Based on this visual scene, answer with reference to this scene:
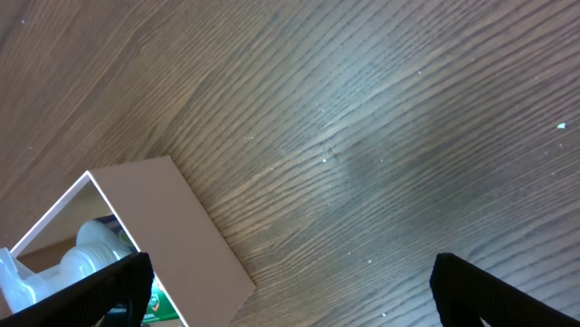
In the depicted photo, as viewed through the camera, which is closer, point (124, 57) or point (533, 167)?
point (533, 167)

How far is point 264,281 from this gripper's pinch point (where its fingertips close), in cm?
26.2

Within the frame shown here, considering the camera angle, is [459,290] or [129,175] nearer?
[459,290]

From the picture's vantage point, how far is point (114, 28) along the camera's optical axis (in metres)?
0.358

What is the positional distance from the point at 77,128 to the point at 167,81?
0.544 feet

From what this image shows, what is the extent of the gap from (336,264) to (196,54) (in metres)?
0.273

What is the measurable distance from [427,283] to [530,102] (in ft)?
0.591

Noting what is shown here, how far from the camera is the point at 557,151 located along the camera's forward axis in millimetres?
232

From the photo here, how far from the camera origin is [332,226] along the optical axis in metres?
0.300

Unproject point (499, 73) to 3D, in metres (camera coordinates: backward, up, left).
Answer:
(-0.237, 0.073, -0.173)

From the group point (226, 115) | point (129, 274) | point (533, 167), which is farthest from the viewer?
point (226, 115)

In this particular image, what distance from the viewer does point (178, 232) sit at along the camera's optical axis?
29.4 centimetres

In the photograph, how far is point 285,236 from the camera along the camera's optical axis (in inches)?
12.57

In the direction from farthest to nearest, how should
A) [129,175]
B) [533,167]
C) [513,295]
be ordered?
[129,175], [533,167], [513,295]

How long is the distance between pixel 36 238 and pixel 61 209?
0.204 ft

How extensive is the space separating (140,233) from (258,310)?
0.169 metres

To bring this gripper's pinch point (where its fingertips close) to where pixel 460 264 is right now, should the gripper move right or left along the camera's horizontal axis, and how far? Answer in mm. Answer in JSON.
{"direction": "right", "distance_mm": 47}

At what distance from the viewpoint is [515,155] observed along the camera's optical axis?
24.1 cm

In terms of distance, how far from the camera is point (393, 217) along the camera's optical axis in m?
0.279

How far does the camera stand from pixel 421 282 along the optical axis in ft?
0.915

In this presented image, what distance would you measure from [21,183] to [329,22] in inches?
20.24

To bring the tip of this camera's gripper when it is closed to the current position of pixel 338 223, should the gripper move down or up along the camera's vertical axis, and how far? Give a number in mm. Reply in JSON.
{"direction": "down", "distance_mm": 27}

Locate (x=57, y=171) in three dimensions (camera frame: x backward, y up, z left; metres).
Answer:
(-0.423, -0.013, 0.334)

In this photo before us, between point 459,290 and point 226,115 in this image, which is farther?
point 226,115

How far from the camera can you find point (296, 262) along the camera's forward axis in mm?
319

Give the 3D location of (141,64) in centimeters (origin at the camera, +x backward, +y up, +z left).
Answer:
(-35.2, 11.8, 17.5)

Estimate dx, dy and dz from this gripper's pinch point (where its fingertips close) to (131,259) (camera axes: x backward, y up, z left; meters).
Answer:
(0.007, 0.006, 0.047)
